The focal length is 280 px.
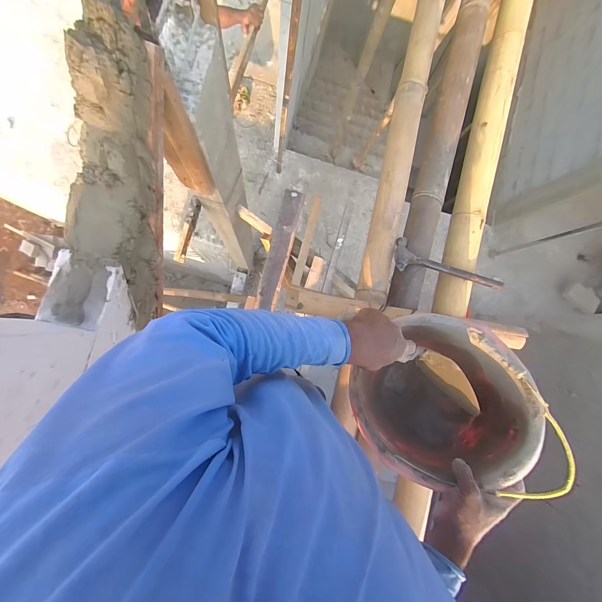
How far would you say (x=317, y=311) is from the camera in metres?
0.640

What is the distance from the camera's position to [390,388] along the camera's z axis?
24.82 inches

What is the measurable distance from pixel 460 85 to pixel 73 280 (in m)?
0.937

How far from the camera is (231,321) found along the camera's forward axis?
28.5 centimetres

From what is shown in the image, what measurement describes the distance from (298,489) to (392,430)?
0.476m

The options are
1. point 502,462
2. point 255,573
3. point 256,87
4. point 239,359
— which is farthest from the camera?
point 256,87

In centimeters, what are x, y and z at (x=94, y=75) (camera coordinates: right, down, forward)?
(-28.9, -31.6, 39.6)

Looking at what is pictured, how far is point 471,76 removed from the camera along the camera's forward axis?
2.261 ft

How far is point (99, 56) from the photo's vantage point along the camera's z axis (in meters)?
0.392

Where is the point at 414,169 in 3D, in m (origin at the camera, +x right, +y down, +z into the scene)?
(0.294, -0.341, 0.734)

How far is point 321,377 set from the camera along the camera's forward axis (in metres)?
0.921

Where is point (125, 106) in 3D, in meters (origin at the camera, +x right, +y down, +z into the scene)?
(-0.272, -0.302, 0.439)

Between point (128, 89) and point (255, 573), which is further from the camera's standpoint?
point (128, 89)

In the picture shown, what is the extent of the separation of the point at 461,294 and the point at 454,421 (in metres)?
0.298

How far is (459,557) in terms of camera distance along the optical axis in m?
0.379

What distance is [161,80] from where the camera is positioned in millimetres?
472

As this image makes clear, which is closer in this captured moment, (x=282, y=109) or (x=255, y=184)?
(x=282, y=109)

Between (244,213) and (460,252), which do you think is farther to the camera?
(244,213)

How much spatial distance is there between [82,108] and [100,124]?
0.028 meters

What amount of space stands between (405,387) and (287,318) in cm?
43.3

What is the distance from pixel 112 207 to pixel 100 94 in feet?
0.528

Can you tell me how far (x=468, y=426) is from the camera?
23.40 inches

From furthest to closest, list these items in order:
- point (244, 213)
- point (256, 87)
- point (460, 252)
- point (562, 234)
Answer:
point (256, 87)
point (562, 234)
point (244, 213)
point (460, 252)
